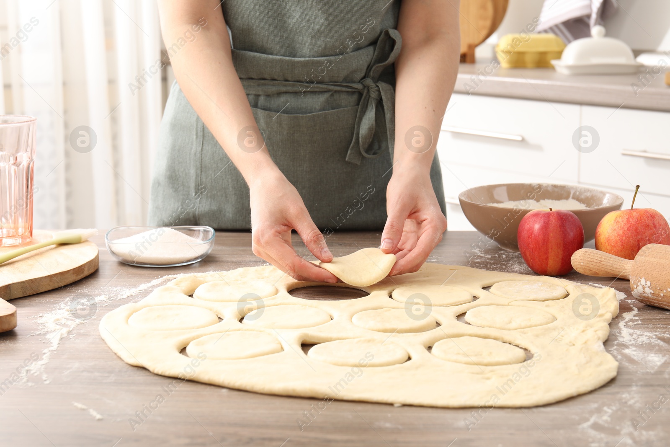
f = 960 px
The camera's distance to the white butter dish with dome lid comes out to 1927 mm.
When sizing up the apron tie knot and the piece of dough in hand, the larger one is the apron tie knot.
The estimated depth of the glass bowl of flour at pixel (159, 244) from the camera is 1129 mm.
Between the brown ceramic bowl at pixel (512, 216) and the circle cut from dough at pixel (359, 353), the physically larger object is the brown ceramic bowl.
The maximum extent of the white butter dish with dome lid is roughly 166 mm.
